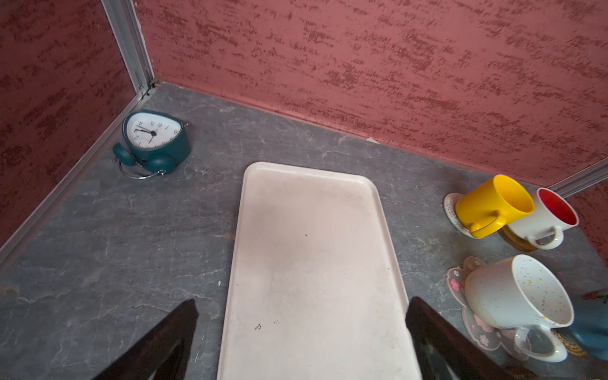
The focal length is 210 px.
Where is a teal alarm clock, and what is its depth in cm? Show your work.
Position in the image: (155, 136)
Edges: (143, 110), (156, 175)
Size in pixels = √((156 − 143)² + (175 − 110)²) = 66 px
True size ≈ 10.4 cm
Depth = focal length × true size ÷ size in pixels = 210 × 10.4 ÷ 66 = 33.1 cm
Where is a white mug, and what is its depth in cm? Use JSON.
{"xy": [516, 294], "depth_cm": 29.6}
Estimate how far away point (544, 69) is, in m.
0.419
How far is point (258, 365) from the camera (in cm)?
25.5
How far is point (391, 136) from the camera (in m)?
0.573
